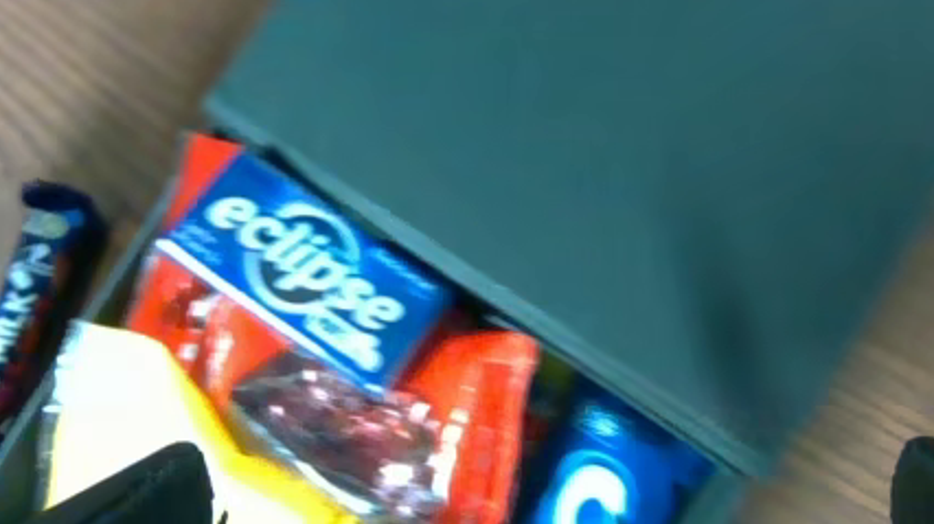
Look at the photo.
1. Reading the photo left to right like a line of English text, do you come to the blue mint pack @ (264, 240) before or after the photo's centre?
before
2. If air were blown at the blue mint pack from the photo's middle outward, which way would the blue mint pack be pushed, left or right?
left
